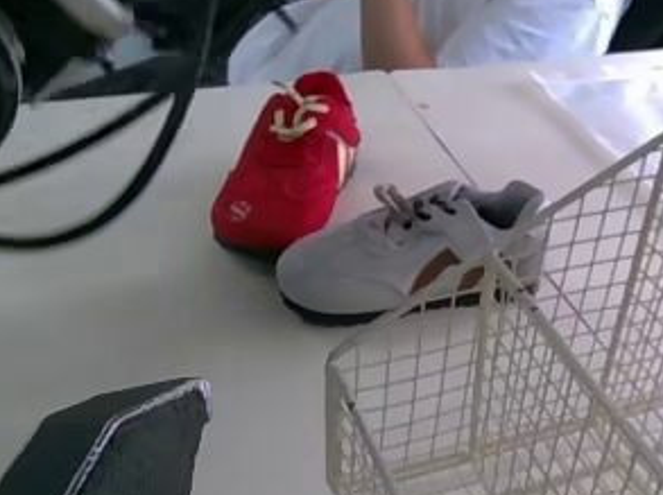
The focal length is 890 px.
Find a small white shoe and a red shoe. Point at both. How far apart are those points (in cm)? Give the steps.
Small white shoe: at (349, 274), depth ≈ 49.8 cm
Red shoe: at (283, 184), depth ≈ 54.9 cm
Gap across the image ≈ 7.7 cm
Depth gap = 54.9 - 49.8 = 5.1 cm
Distance = sqrt(gap across the image^2 + depth gap^2) = sqrt(7.7^2 + 5.1^2) = 9.2 cm
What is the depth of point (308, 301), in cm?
49.8
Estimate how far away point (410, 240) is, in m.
0.51
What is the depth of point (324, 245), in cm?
51.2
